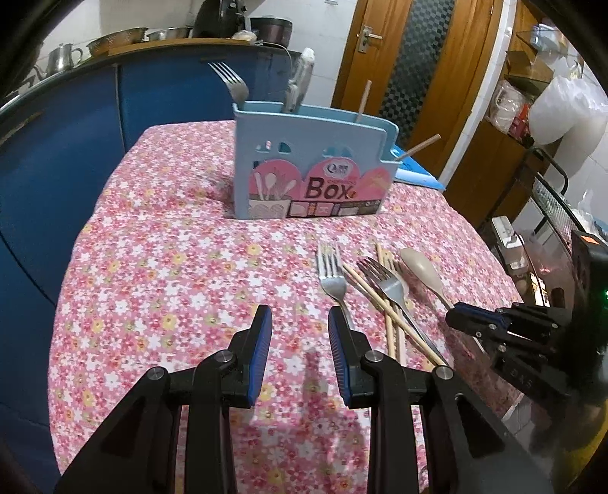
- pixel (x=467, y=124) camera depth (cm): 106.6
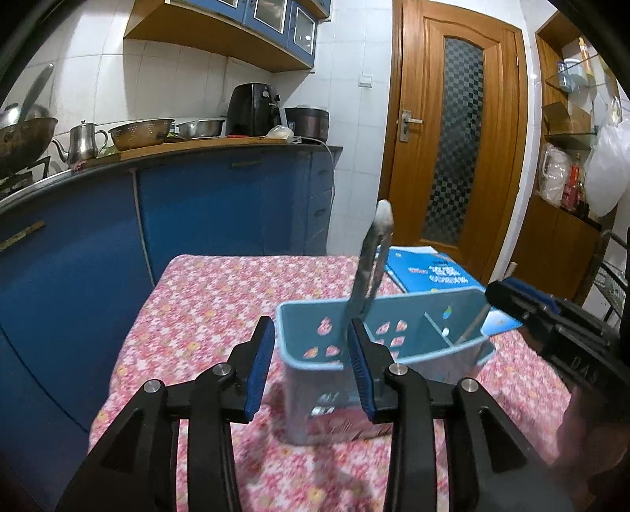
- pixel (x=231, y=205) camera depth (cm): 67.2
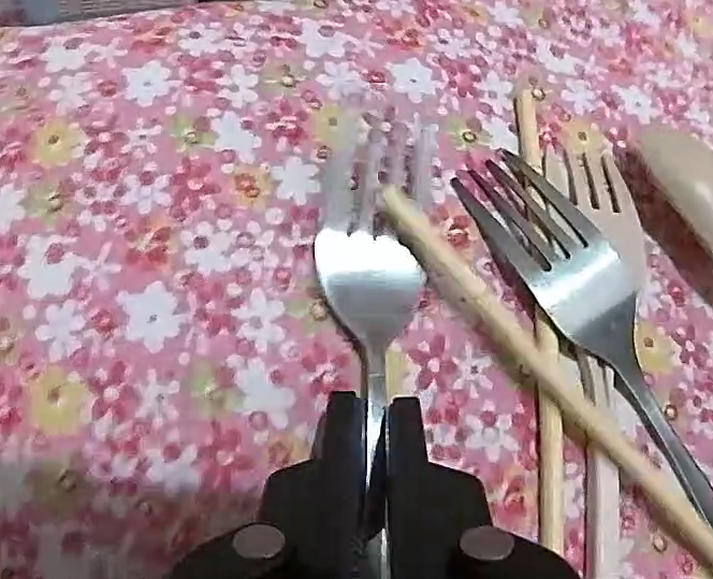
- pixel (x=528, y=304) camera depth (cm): 14.9
